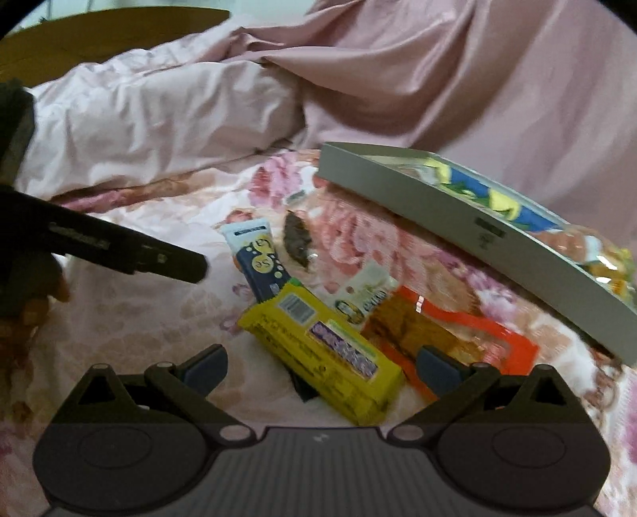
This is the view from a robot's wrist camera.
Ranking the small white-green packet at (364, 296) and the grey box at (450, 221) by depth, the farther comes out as the small white-green packet.
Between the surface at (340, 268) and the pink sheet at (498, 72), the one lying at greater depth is the pink sheet at (498, 72).
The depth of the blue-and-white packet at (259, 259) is 22 cm.
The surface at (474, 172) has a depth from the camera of 39 cm.
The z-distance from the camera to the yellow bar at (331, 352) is 18 cm.
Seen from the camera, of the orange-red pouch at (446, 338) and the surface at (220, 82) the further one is the surface at (220, 82).
